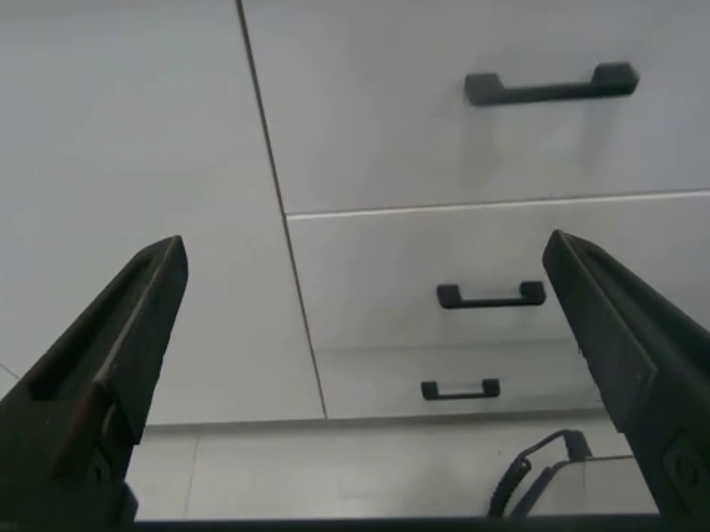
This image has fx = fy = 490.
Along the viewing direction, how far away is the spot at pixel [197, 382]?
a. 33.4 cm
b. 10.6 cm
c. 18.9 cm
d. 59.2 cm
d
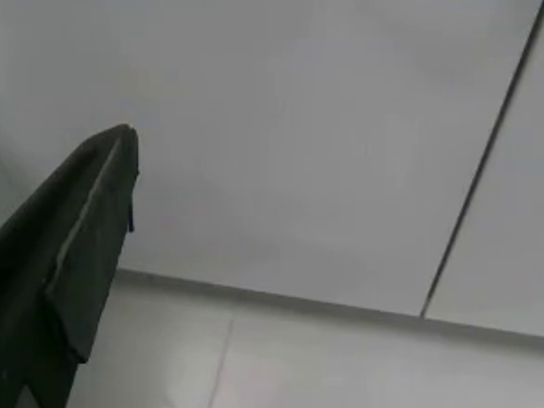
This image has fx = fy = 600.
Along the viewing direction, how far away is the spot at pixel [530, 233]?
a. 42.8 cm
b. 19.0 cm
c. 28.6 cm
a
